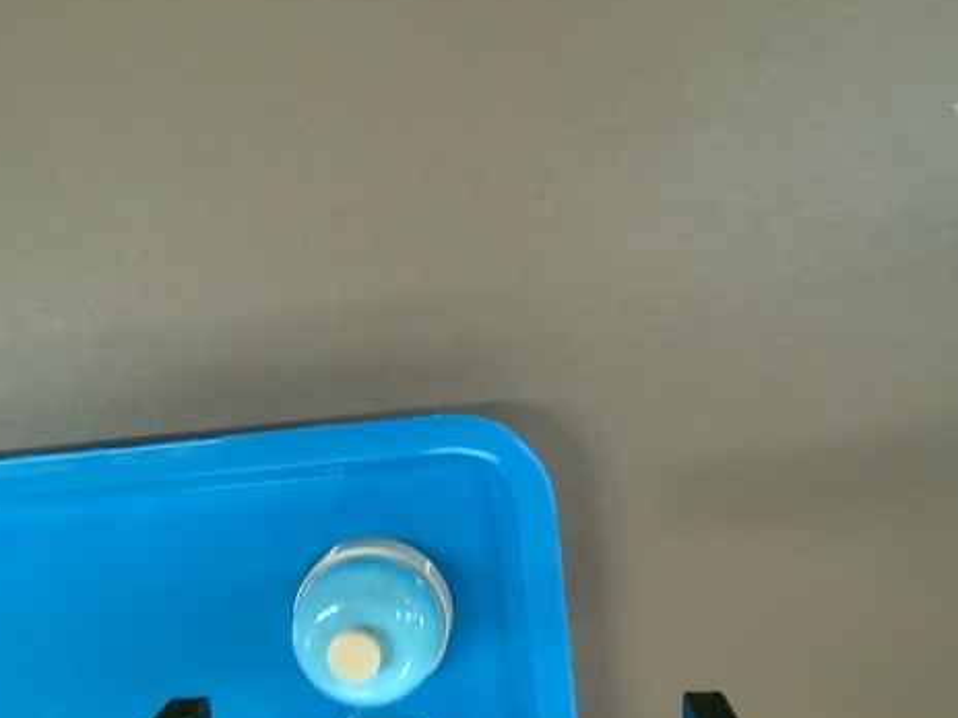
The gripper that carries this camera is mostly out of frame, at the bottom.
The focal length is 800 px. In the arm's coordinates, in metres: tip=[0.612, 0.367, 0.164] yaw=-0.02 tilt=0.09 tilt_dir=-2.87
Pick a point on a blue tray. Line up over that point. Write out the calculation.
Blue tray: at (29, 601)
Where the gripper would land: (502, 510)
Offset right in the image ~ -0.205 m
Offset up in the image ~ -0.041 m
Image right, in the arm's axes = (cos(yaw), sin(yaw)) = (cos(-0.02), sin(-0.02)) = (1.000, -0.020)
Image up, in the arm's axes = (-sin(yaw), cos(yaw)) = (0.020, 1.000)
Move = offset right * image right + offset up * image up = -0.205 * (1.000, -0.020) + (-0.041) * (0.020, 1.000) = (-0.206, -0.037) m
New position = tip + move = (0.612, 0.367) + (-0.206, -0.037) = (0.406, 0.330) m
Length of the move = sqrt((-0.206)**2 + (-0.037)**2) = 0.209 m
Already lined up (within 0.02 m)? 0.209 >= 0.02, so no
